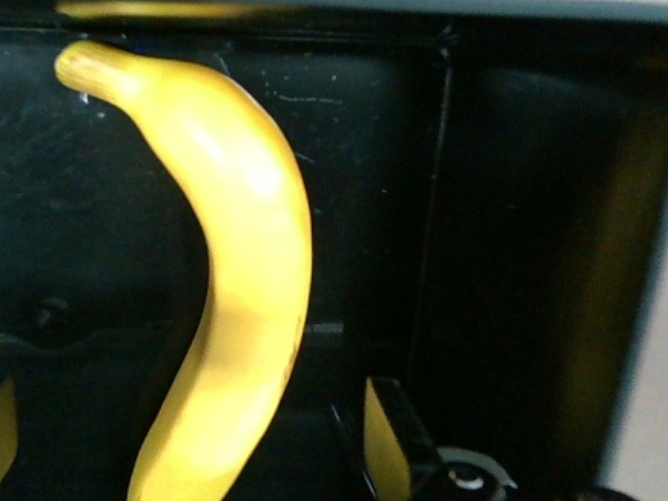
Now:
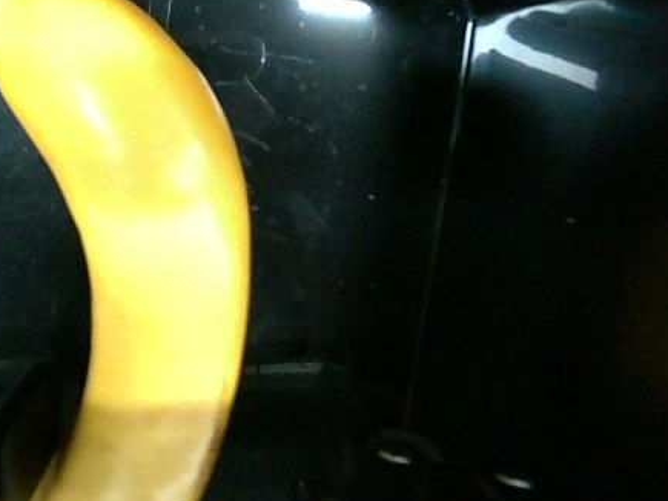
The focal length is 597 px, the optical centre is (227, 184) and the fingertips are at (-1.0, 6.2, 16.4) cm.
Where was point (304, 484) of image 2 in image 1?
[335, 407]
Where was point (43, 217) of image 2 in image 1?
[163, 218]
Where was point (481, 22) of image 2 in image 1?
[457, 67]
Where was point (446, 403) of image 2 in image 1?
[439, 331]
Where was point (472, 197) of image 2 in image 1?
[453, 191]
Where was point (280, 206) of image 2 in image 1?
[322, 200]
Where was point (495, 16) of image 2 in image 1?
[466, 64]
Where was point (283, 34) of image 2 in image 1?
[321, 85]
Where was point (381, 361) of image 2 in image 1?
[394, 306]
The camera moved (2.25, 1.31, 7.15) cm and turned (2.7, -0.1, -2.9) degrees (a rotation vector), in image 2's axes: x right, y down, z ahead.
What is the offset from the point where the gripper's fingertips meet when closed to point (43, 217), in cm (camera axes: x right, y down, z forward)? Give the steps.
Match in image 1: (163, 218)
Lens distortion: small
Corrected for the turn = (163, 218) rotated by (-2.7, 0.1, 2.9) degrees = (161, 243)
Disparity in x = 161 - 43 = 118 px
Pixels from centre = 161 - 227 = -66 px
Depth = (focal length * move right - pixels from centre * move ahead) / disparity = (597 * 2.25 - (-66) * 7.15) / 118 = (1343.25 - (-471.9)) / 118 = 1815.15 / 118 = 15.4 cm
Right of the camera = (x - centre x) * depth / focal length = (43 - 227) * 15.4 / 597 = -4.7 cm
Down from the camera = (y - centre y) * depth / focal length = (217 - 184) * 15.4 / 597 = 0.9 cm
Offset = (right, down, depth) - fingertips = (-4.7, 0.9, 15.4) - (-1.0, 6.2, 16.4) = (-3.7, -5.3, -1.0) cm
Would the fingertips close on that exact spot? no
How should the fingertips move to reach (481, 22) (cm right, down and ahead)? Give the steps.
Match in image 1: (457, 67)
Lens distortion: small
Corrected for the turn = (457, 67) rotated by (-2.7, 0.1, 2.9) degrees = (461, 108)
Disparity in y = 108 - 22 = 86 px
Pixels from centre = 108 - 184 = -76 px
Depth = (focal length * move down - pixels from centre * move ahead) / disparity = (597 * 1.31 - (-76) * 7.15) / 86 = (782.07 - (-543.4)) / 86 = 1325.47 / 86 = 15.4 cm
Right of the camera = (x - centre x) * depth / focal length = (481 - 227) * 15.4 / 597 = 6.6 cm
Down from the camera = (y - centre y) * depth / focal length = (22 - 184) * 15.4 / 597 = -4.2 cm
Offset = (right, down, depth) - fingertips = (6.6, -4.2, 15.4) - (-1.0, 6.2, 16.4) = (7.6, -10.4, -1.0) cm
Would the fingertips close on that exact spot? no
